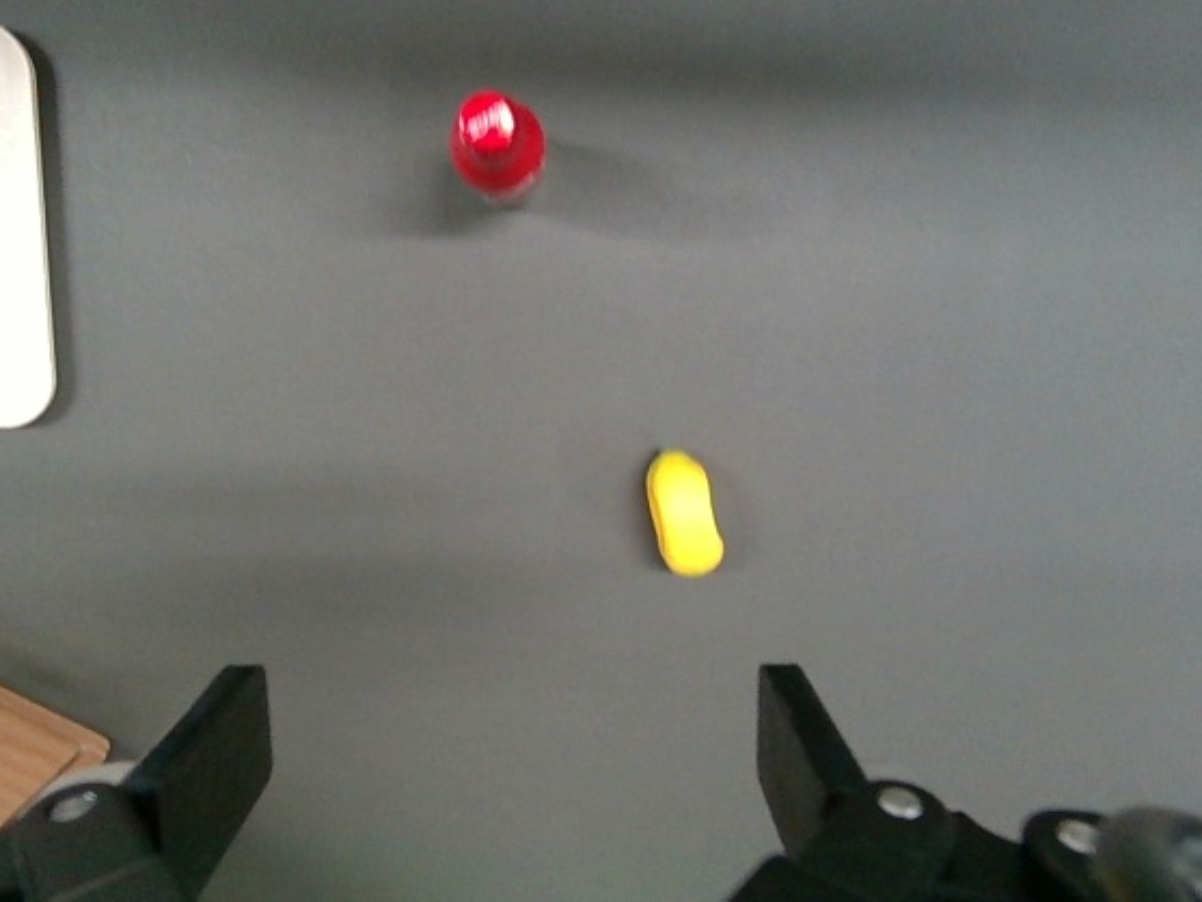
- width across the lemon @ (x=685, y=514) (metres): 0.042
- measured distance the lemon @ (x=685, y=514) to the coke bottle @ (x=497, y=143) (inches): 10.8
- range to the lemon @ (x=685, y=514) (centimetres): 54.0
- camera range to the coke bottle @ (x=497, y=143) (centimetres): 38.0
